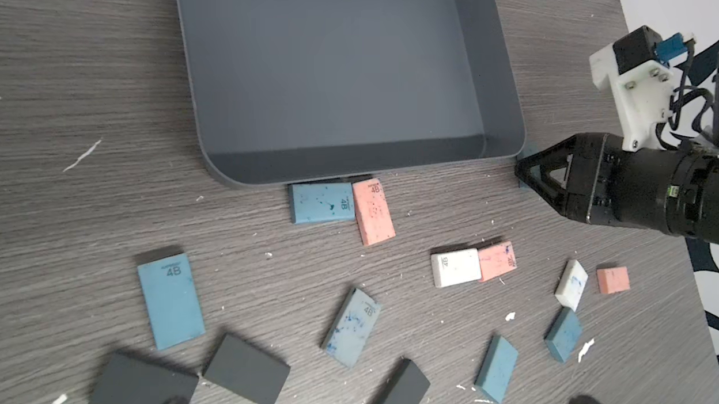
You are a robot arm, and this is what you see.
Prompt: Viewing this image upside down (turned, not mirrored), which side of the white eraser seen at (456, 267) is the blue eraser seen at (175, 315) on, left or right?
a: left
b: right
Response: b

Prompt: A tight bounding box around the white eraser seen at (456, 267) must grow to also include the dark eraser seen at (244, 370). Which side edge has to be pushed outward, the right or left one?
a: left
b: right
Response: a

